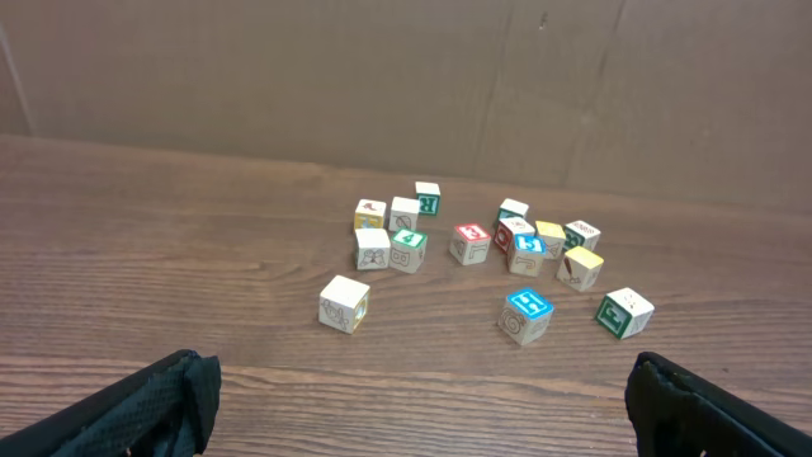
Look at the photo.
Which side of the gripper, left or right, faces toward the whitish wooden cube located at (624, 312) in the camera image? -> Right.
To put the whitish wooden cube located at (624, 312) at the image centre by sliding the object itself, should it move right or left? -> Left.
